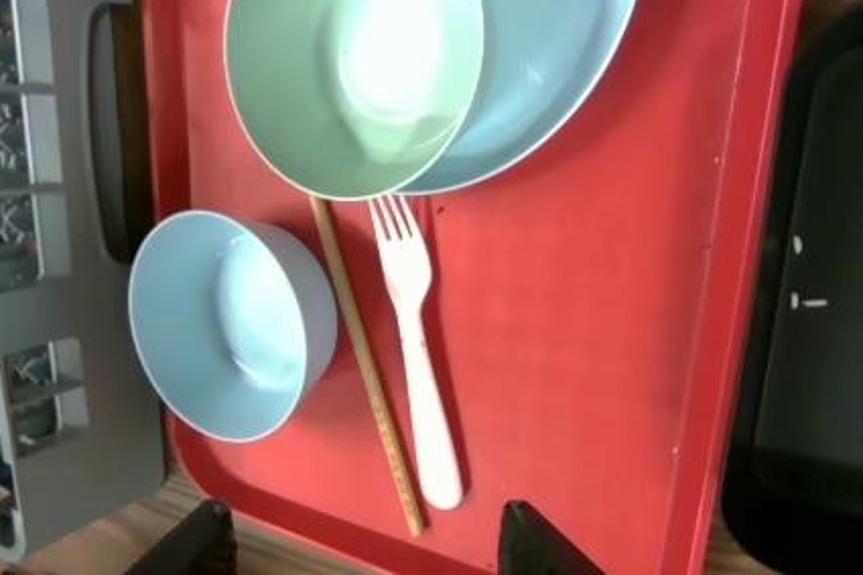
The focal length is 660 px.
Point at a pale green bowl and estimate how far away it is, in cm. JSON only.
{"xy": [356, 13], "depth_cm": 29.9}
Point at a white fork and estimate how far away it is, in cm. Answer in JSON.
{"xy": [405, 259], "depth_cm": 30.9}
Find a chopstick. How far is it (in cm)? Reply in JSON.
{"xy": [386, 429], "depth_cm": 33.8}
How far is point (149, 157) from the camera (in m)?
0.387
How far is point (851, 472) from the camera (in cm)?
24.1
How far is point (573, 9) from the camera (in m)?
0.250
